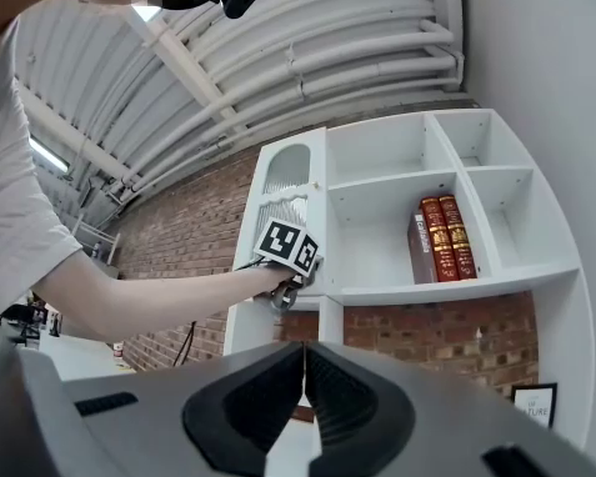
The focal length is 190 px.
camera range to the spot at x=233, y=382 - 5.7 centimetres
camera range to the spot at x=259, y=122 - 139.0 centimetres
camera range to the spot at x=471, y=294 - 39.5 centimetres
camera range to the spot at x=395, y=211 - 62.2 centimetres
